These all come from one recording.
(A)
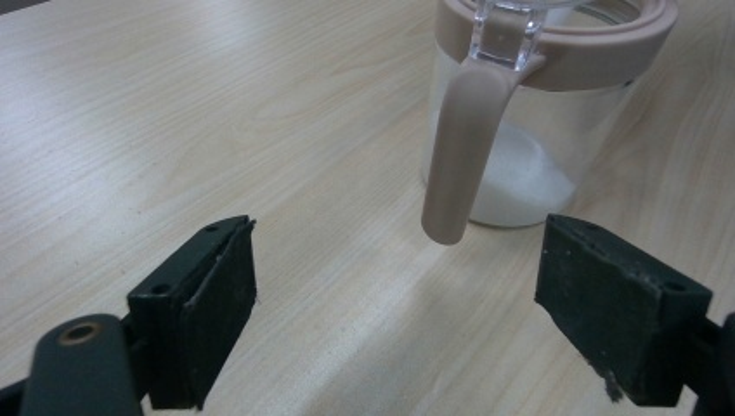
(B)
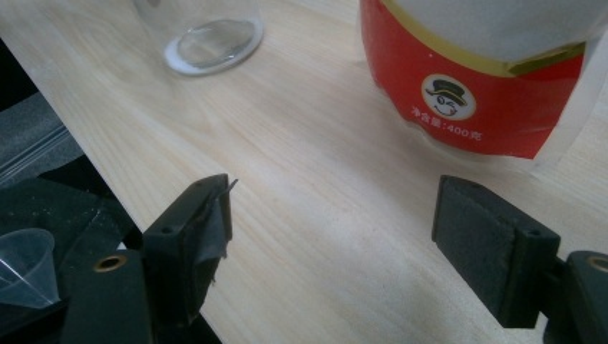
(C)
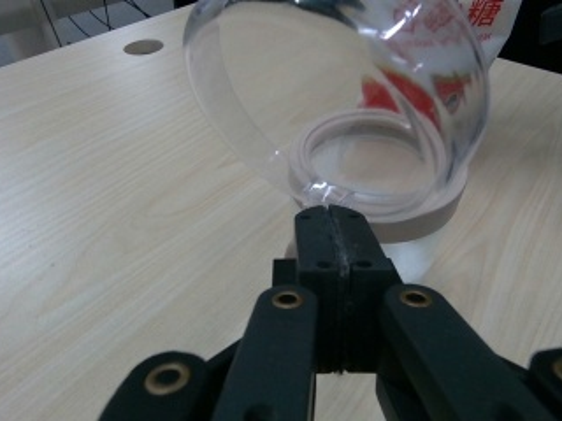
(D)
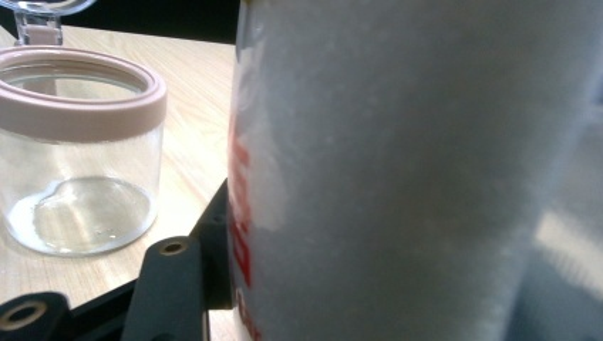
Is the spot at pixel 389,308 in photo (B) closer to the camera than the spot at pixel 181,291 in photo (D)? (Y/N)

N

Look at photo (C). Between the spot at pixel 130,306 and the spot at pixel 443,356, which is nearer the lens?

The spot at pixel 443,356

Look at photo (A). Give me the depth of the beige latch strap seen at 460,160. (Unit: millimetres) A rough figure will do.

Around 119 mm

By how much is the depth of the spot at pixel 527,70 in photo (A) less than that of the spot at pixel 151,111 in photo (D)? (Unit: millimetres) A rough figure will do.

40 mm

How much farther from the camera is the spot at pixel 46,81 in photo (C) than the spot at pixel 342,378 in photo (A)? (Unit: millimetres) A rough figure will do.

281 mm

